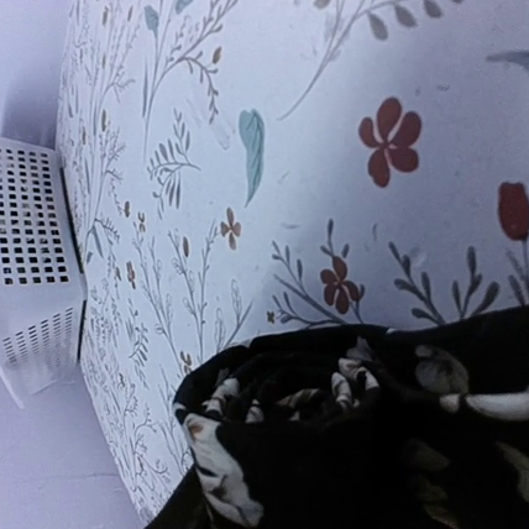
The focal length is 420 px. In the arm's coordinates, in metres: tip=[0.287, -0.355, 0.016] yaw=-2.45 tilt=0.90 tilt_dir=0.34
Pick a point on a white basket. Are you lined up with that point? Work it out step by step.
White basket: pixel (30, 287)
Spot straight below the gripper: (341, 427)
Error right in the image ≈ -0.326 m
Error up in the image ≈ -0.030 m (measured in the arm's xy plane; from this camera angle, the point appears above the landing spot)
Image right, in the arm's axes = (cos(yaw), sin(yaw)) = (cos(-2.45), sin(-2.45)) = (-0.770, -0.638)
Image up, in the arm's axes = (-sin(yaw), cos(yaw)) = (0.638, -0.770)
Move = error right · image right + error up · image up = -0.326 · (-0.770, -0.638) + (-0.030) · (0.638, -0.770) = (0.232, 0.231) m
Target = tip + move = (0.287, -0.355) + (0.232, 0.231) = (0.519, -0.124) m
Distance to move = √(0.232² + 0.231²) = 0.327 m
Lined up (within 0.02 m)? 0.327 ≥ 0.02, so no
